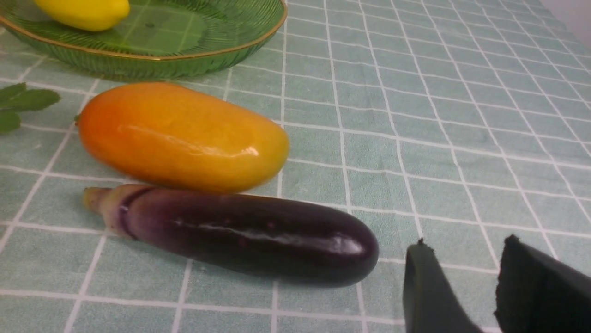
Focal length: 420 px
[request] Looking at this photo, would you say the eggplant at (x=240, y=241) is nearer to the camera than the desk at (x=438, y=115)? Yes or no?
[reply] yes
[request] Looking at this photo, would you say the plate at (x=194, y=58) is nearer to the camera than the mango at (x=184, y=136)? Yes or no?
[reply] no
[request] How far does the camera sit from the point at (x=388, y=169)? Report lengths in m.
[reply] The camera is 0.313 m from the point at (x=388, y=169).
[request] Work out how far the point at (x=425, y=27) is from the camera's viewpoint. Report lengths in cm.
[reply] 51.9 cm or so.
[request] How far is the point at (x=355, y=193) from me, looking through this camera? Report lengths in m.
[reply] Its depth is about 0.290 m.
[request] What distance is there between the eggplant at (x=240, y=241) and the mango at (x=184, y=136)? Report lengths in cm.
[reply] Close to 6.9 cm.
